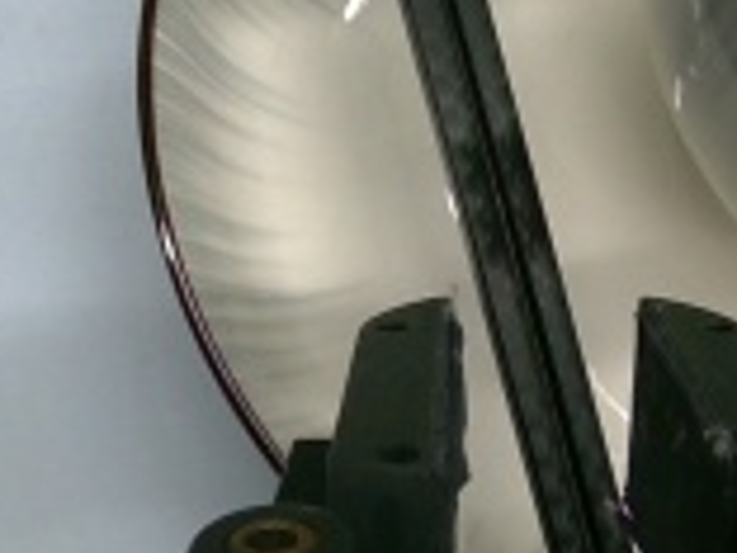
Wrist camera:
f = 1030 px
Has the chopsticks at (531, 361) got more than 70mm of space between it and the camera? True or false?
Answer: True
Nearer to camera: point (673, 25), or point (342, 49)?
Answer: point (673, 25)
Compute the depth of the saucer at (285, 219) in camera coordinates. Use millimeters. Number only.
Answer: 155
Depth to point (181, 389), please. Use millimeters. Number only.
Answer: 158
